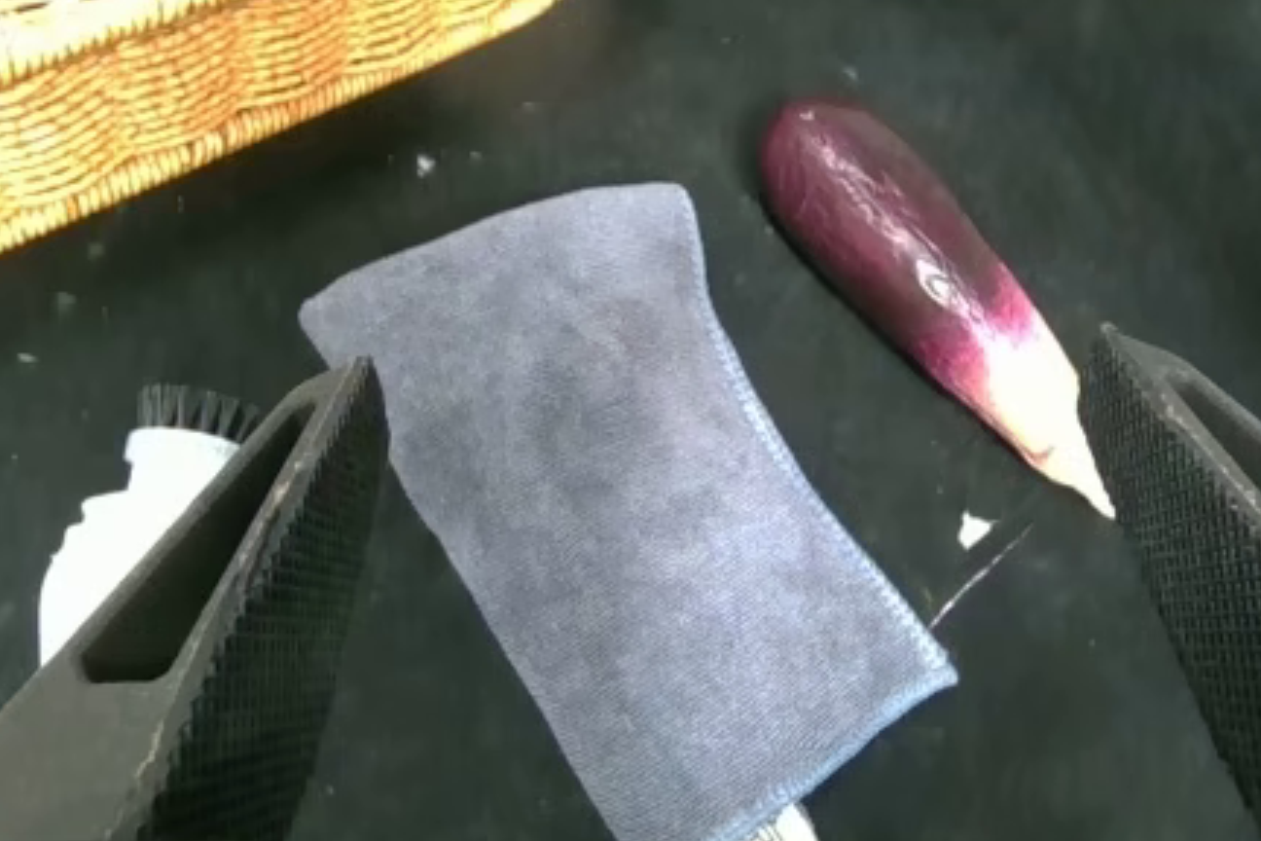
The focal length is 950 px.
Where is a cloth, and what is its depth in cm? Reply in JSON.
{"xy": [716, 643], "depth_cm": 23.7}
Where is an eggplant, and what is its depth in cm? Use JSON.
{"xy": [865, 208], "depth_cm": 28.6}
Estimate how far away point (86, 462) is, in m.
0.232
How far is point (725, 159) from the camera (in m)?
0.316
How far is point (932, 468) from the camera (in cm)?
30.0
